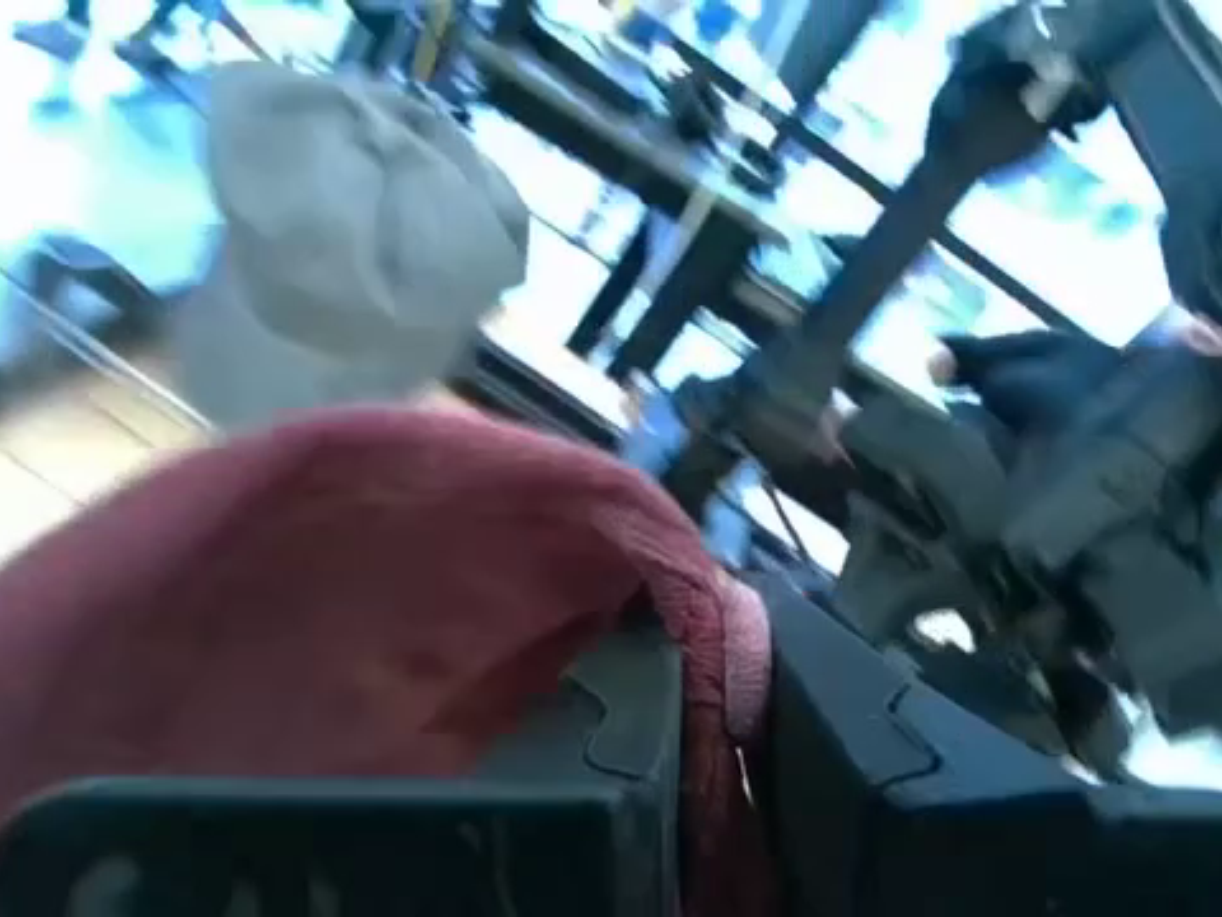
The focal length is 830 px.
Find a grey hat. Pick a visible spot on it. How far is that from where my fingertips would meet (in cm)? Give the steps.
Where the fingertips would meet: pixel (682, 610), depth ≈ 11.0 cm
Grey hat: pixel (375, 240), depth ≈ 45.3 cm
Ahead = object depth - fingertip depth = 45.3 - 11.0 = 34.3 cm
Right of the fingertips ≈ -13.7 cm
Down from the fingertips ≈ -14.3 cm
Straight-line distance = sqrt(ahead^2 + right^2 + down^2) = sqrt(34.3^2 + (-13.7)^2 + (-14.3)^2) = 39.6 cm
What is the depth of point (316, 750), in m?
0.113
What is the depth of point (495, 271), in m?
0.492
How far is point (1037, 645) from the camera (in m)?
0.316
